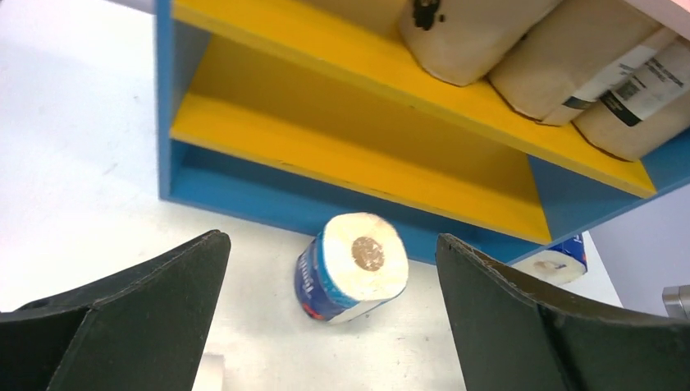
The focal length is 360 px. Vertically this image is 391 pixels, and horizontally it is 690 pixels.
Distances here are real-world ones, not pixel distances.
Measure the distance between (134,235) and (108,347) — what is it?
1.265 ft

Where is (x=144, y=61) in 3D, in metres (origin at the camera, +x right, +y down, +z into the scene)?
(-0.303, -0.203, 0.533)

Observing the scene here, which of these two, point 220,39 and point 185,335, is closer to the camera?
point 185,335

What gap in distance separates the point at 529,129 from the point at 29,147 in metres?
0.548

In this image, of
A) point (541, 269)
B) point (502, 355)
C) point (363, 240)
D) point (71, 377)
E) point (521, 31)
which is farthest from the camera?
point (541, 269)

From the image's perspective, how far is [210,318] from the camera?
13.0 centimetres

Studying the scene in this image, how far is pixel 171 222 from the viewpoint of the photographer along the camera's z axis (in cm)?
43.1

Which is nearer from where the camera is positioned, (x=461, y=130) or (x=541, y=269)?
(x=461, y=130)

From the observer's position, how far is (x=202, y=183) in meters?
0.464

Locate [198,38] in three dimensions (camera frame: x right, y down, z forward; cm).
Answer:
(-14.1, -15.2, 34.2)

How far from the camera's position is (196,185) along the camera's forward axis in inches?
18.07

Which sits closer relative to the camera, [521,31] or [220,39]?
[521,31]

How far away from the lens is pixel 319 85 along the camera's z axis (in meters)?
0.447

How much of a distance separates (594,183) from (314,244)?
36.0 centimetres

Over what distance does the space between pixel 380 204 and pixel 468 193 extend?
15.2 cm

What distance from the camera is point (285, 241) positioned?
48.2 centimetres

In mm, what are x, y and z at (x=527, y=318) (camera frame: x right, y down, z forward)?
(39, 26, 75)

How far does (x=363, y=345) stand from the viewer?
451 mm

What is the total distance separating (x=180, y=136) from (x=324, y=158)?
14.6 cm

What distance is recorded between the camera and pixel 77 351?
65mm

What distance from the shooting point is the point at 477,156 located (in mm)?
508

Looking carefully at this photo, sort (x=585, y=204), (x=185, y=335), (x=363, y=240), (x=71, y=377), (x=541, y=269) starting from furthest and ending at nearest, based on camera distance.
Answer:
(x=541, y=269) > (x=585, y=204) > (x=363, y=240) > (x=185, y=335) > (x=71, y=377)

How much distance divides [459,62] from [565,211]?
0.982 feet
